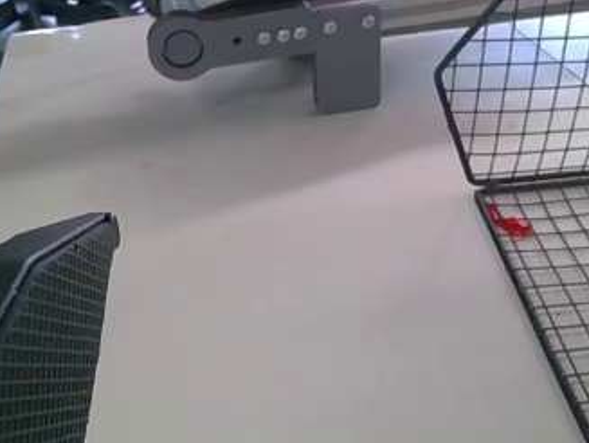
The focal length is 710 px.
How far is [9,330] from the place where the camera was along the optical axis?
2.64 inches

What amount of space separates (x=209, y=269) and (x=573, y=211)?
0.609 ft

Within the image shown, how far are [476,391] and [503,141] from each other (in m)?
0.19

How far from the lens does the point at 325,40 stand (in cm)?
42.9

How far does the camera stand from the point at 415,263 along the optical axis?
336mm

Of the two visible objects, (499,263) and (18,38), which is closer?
(499,263)

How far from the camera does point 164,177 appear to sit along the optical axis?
411 mm

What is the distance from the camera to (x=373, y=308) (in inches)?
12.39

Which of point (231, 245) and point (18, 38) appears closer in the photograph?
point (231, 245)

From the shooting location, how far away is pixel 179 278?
0.34m

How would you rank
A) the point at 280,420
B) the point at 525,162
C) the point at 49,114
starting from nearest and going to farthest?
the point at 280,420 → the point at 525,162 → the point at 49,114

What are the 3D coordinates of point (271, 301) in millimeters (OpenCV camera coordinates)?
(-10, 36, 323)

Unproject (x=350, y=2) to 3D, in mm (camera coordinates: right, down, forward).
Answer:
(34, -132, 425)

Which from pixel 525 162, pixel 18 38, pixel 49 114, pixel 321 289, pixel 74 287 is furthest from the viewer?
pixel 18 38

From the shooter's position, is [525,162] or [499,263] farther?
[525,162]

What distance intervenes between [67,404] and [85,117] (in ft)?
1.39

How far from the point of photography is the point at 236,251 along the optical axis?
352 millimetres

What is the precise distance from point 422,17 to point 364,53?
0.04m

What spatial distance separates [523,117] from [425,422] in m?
0.24

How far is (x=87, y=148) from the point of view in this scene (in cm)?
44.5

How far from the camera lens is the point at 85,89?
1.684 ft

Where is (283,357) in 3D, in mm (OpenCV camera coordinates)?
(-4, 56, 295)

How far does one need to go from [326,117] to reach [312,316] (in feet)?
0.58
